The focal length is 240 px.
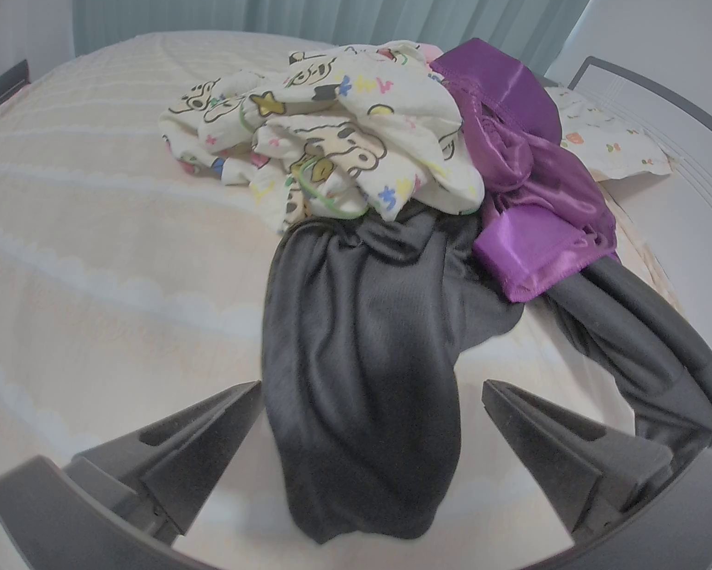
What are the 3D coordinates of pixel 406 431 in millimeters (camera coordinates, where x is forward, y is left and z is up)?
(85, -19, -58)

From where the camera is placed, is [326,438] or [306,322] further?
[306,322]

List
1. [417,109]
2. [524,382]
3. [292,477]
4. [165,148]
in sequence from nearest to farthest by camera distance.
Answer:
[292,477]
[417,109]
[524,382]
[165,148]

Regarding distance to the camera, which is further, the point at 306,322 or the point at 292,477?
the point at 306,322

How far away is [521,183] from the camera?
0.114 metres

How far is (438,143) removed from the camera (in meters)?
0.108

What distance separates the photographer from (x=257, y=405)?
0.090 metres

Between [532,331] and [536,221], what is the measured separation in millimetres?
77

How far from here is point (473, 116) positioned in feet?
0.343

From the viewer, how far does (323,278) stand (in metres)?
0.117

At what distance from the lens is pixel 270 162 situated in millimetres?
135

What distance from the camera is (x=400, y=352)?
0.100 meters

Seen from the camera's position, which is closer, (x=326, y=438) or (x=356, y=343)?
(x=326, y=438)

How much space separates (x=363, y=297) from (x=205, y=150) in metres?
0.142

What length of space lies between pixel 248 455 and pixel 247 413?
0.018 meters

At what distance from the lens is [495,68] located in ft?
0.328

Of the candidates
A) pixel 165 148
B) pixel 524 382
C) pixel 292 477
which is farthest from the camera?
pixel 165 148

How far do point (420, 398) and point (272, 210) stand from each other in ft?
0.413

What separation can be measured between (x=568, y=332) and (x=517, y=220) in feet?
0.311

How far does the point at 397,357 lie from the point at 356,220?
0.247 ft

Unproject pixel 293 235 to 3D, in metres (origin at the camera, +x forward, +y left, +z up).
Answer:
(0.127, 0.034, 0.026)

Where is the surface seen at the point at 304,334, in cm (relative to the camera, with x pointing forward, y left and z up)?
(10.1, 2.2, -2.1)

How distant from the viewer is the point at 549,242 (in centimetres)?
11.7
